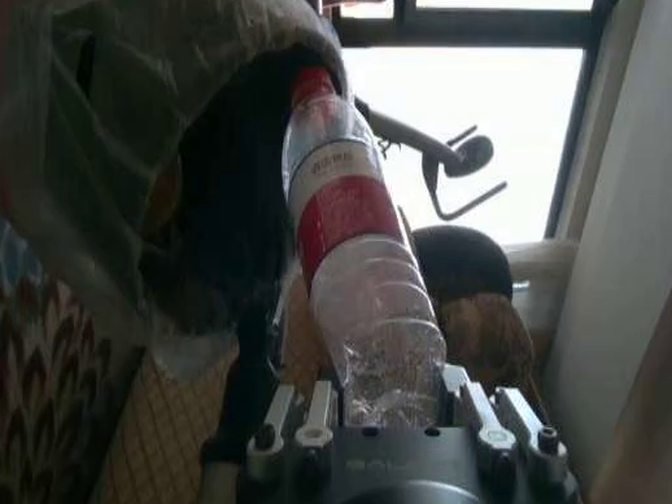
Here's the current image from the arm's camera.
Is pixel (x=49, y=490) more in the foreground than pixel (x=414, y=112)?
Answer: yes
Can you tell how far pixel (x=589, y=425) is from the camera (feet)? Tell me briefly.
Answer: 9.1 feet from the camera.
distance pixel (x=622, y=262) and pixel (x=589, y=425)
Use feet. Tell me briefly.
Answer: About 3.0 feet.
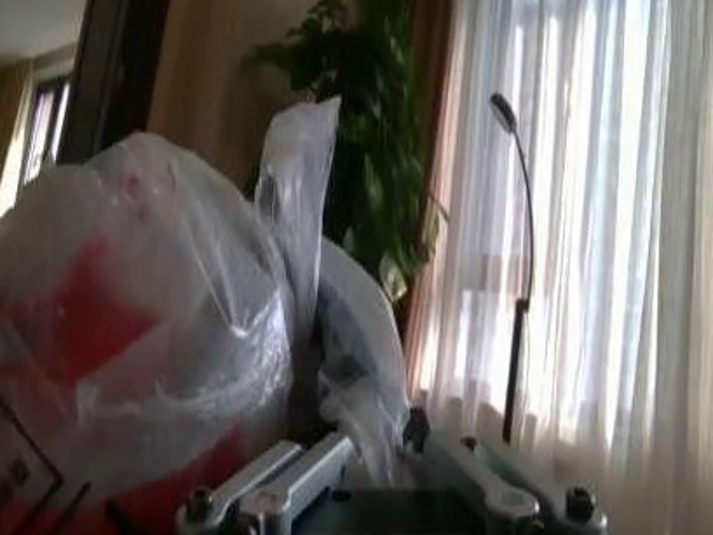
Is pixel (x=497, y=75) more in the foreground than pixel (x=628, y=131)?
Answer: no
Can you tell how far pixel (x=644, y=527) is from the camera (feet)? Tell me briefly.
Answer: 6.4 feet from the camera.
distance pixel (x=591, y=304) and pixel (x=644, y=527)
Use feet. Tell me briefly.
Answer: About 2.1 feet.
